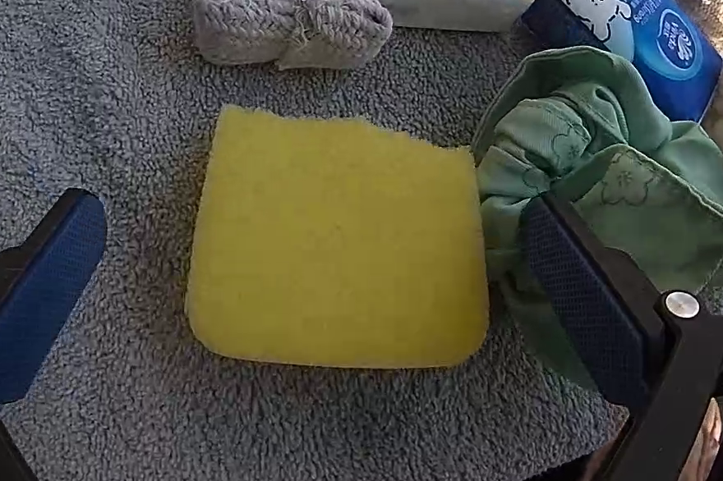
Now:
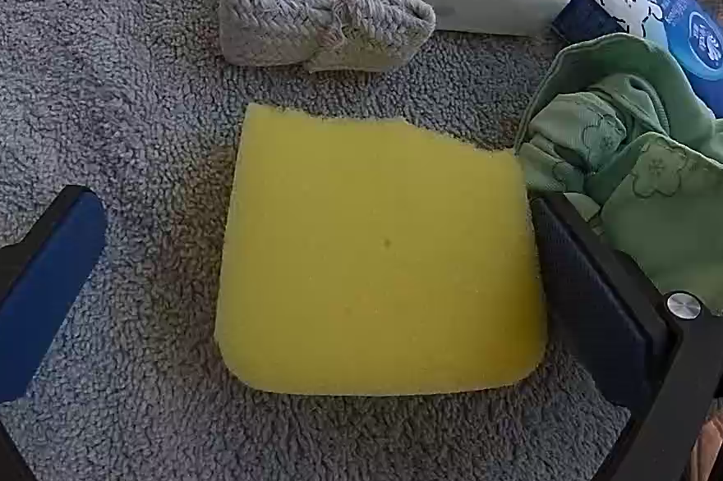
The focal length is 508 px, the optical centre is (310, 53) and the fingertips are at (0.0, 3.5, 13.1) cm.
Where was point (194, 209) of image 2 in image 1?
[173, 195]
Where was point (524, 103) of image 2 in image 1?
[488, 97]
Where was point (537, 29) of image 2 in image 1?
[505, 25]
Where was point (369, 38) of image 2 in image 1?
[329, 41]
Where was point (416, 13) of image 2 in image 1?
[375, 18]
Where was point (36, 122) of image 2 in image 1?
[37, 118]
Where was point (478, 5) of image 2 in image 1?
[440, 6]
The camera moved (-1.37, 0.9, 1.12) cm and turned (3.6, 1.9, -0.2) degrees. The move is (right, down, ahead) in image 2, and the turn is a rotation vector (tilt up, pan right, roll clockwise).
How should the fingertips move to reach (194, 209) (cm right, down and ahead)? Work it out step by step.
Same point in image 1: (173, 195)
Lens distortion: small
Corrected for the turn = (173, 195) rotated by (-3.6, -1.9, 0.2) degrees = (151, 231)
Parallax in x = 151 − 194 = -43 px
Pixels from centre = 151 − 310 = -159 px
Depth = (focal length × move right − pixels from centre × move ahead) / parallax = (508 × (-1.37) − (-159) × 1.12) / (-43) = (-695.96 − (-178.08)) / (-43) = -517.88 / (-43) = 12.0 cm
Right of the camera ≈ -2.9 cm
Down from the camera ≈ 3.9 cm
Offset = (right, down, depth) − fingertips = (-2.9, 3.9, 12.0) − (0.0, 3.5, 13.1) = (-2.9, 0.4, -1.1) cm
Between the fingers? maybe
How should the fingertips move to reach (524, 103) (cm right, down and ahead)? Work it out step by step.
Same point in image 1: (488, 97)
Lens distortion: too large to triangulate
Depth ≈ 14.4 cm
Right of the camera ≈ 6.5 cm
Down from the camera ≈ 1.5 cm
Offset = (right, down, depth) − fingertips = (6.5, 1.5, 14.4) − (0.0, 3.5, 13.1) = (6.5, -2.0, 1.3) cm
Between the fingers? no
